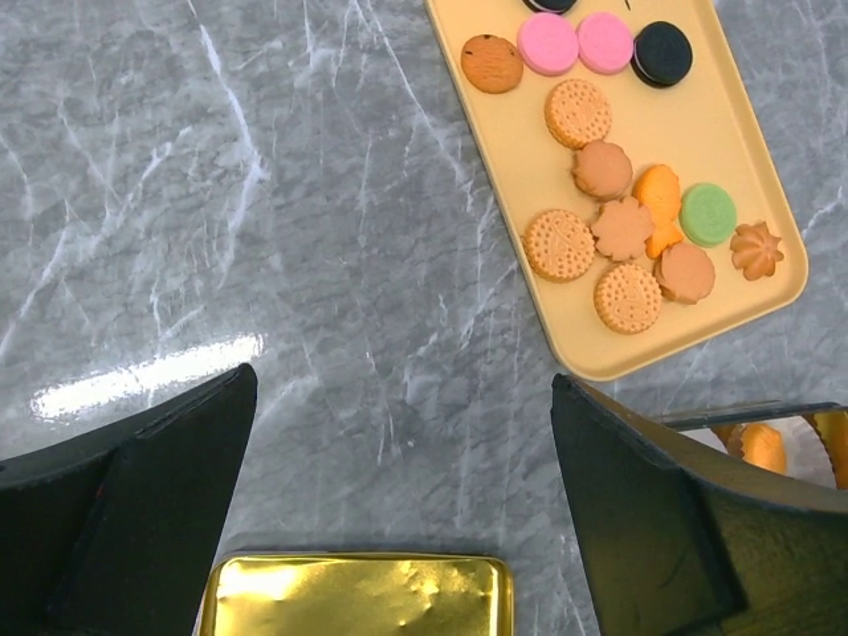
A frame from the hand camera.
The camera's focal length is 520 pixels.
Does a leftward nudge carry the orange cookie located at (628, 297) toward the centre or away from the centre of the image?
toward the centre

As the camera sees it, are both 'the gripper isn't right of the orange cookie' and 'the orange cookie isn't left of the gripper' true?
yes

